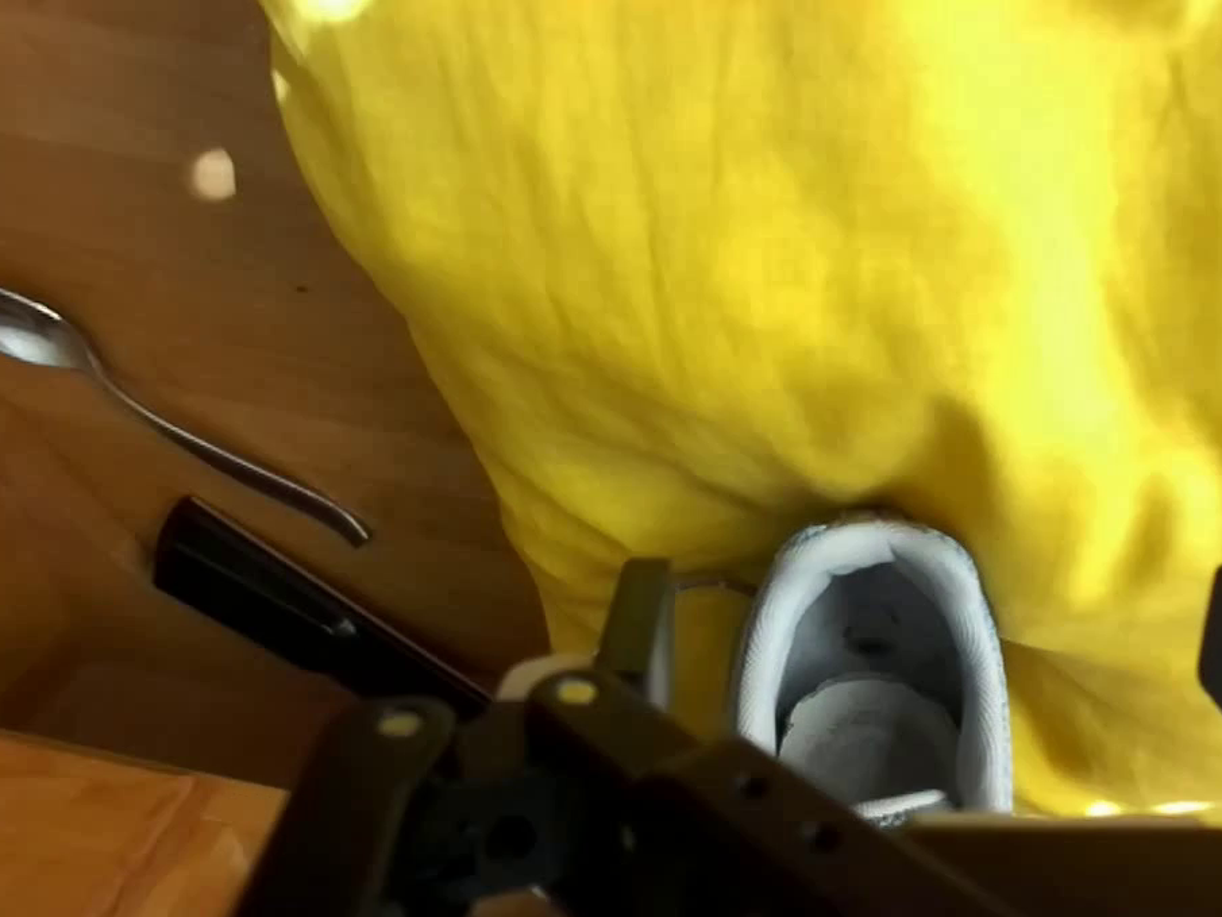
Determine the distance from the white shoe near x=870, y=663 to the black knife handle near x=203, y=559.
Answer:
376 millimeters
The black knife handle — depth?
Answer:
498 millimeters
